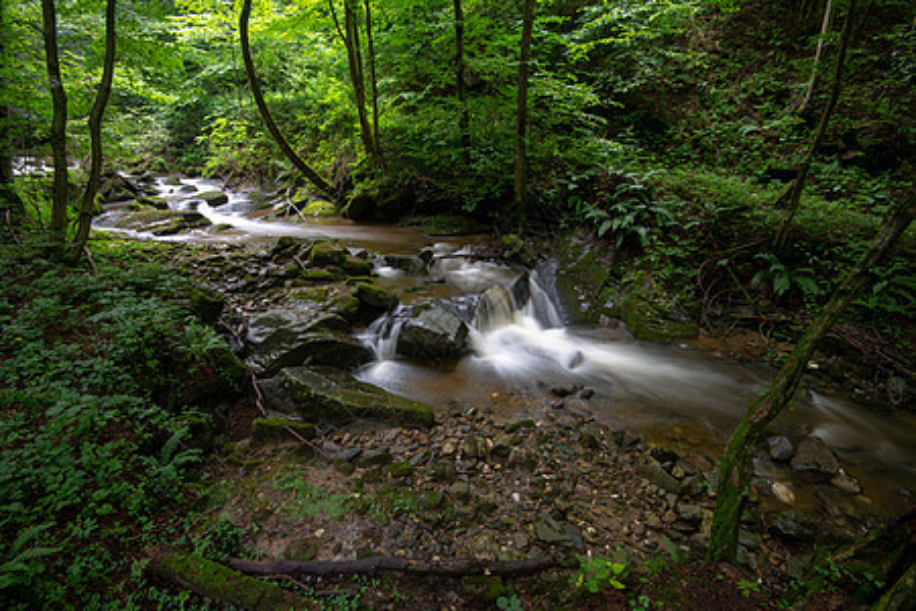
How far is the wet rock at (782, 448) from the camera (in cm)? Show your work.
Edge pixels: (767, 449), (794, 449)
Real span ≈ 29.2 cm
Span in pixels = 794 - 767 = 27 px
Focal length ≈ 380 px
Depth = focal length × real span / span in pixels = 380 × 29.2 / 27 = 411.0 cm
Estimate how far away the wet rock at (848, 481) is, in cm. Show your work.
Edge pixels: (834, 474), (859, 493)
Real span ≈ 30.3 cm
Span in pixels = √((859 - 834)² + (493 - 474)²) = 31 px
Depth = focal length × real span / span in pixels = 380 × 30.3 / 31 = 371.4 cm
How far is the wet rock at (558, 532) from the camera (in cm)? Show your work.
Edge pixels: (534, 522), (582, 544)
Real span ≈ 41.6 cm
Span in pixels = √((582 - 534)² + (544 - 522)²) = 53 px
Depth = focal length × real span / span in pixels = 380 × 41.6 / 53 = 298.3 cm
